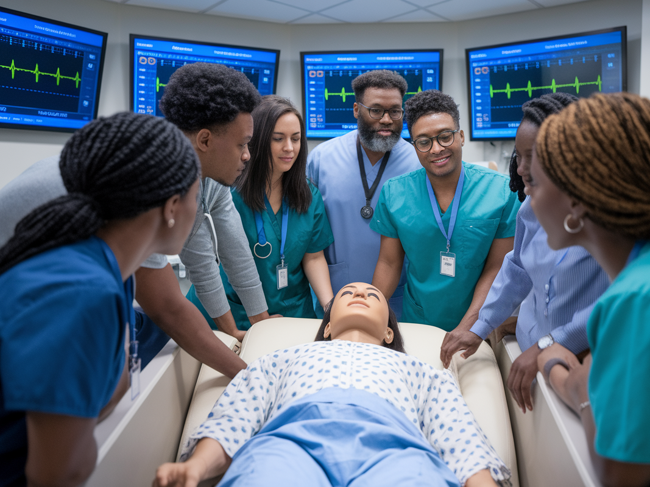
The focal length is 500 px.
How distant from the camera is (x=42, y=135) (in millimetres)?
3408

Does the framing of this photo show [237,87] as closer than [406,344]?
Yes

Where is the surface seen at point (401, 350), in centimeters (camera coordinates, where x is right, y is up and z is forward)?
(28, -39, 182)

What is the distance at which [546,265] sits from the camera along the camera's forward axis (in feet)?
4.50

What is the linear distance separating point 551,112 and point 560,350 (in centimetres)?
66

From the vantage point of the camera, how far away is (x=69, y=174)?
89 cm

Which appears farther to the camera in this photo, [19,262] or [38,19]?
[38,19]

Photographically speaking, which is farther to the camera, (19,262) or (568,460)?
(568,460)

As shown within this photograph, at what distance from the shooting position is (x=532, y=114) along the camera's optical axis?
1400mm

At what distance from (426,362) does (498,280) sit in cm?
39

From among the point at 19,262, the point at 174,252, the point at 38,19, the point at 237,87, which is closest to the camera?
the point at 19,262

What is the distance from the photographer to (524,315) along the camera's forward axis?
158cm

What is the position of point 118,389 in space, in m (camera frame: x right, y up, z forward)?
(-0.49, -0.35, 1.20)

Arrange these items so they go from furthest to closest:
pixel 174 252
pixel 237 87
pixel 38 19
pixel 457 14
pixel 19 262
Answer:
1. pixel 457 14
2. pixel 38 19
3. pixel 237 87
4. pixel 174 252
5. pixel 19 262

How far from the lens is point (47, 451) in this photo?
30.6 inches

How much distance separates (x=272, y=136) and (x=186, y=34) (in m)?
2.14

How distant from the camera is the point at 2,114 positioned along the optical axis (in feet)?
10.2

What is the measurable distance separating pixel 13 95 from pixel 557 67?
367cm

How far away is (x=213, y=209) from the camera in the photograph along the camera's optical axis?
1978 millimetres

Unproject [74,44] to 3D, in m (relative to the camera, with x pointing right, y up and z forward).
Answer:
(-1.67, 1.33, 3.33)

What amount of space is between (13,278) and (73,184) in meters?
0.20

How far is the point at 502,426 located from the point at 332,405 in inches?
23.6

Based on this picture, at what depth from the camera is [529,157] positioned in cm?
138
